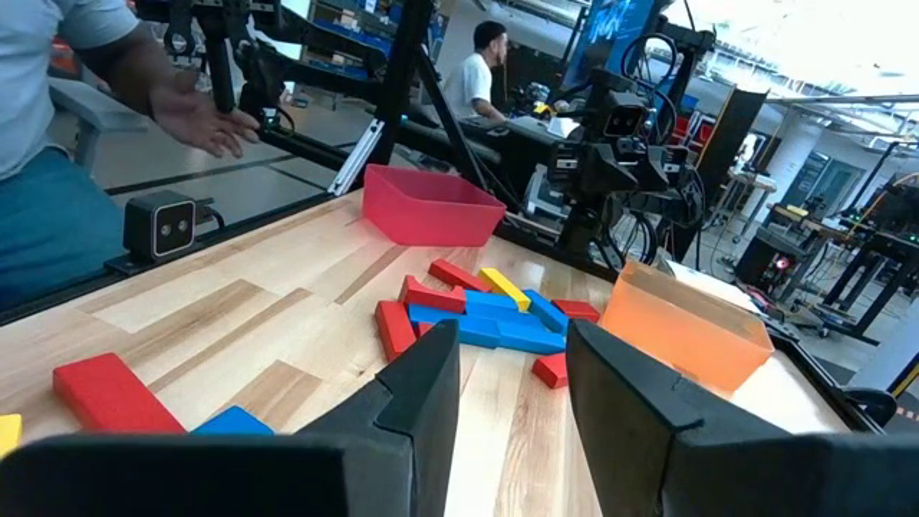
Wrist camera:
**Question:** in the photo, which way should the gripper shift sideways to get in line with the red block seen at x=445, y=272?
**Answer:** left

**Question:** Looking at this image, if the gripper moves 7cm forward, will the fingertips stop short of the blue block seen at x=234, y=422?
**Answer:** yes

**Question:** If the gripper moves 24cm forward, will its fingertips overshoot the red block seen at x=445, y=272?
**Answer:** no

